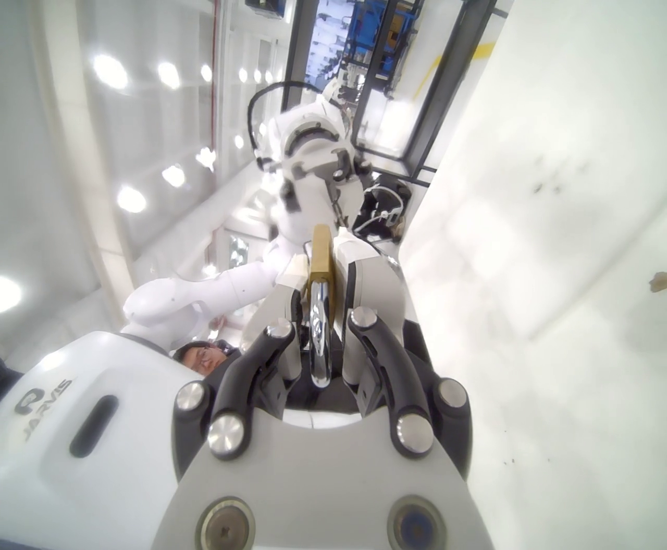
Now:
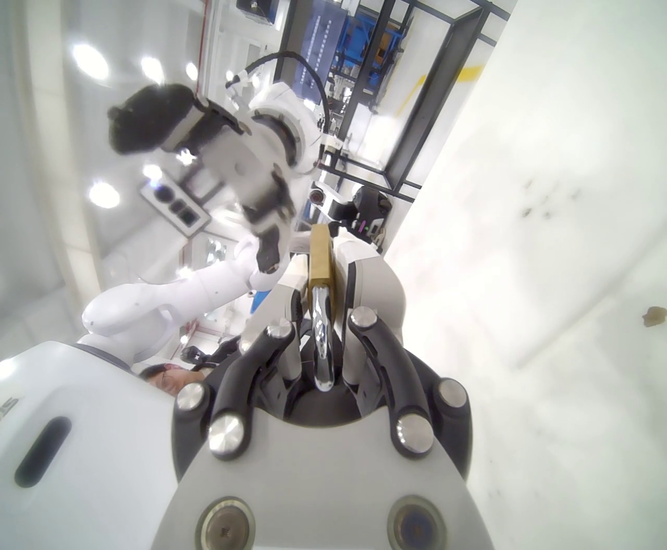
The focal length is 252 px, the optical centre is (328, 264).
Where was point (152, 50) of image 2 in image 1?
[167, 55]
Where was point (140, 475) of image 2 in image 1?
hidden
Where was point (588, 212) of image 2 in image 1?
[598, 183]
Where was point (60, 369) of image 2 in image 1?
[107, 354]
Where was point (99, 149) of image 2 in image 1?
[124, 156]
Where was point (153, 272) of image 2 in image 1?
[184, 269]
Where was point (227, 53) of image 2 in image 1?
[239, 51]
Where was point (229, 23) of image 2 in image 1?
[238, 21]
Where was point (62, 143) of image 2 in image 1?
[90, 152]
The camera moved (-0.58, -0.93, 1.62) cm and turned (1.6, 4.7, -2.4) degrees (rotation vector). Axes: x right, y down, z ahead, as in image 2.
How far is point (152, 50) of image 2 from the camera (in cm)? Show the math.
Same point in image 1: (167, 55)
Lens distortion: too large to triangulate
Depth by eye: about 296.8 cm
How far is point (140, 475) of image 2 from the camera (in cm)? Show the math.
Same point in image 1: hidden, so can't triangulate
Depth by eye: about 25.1 cm
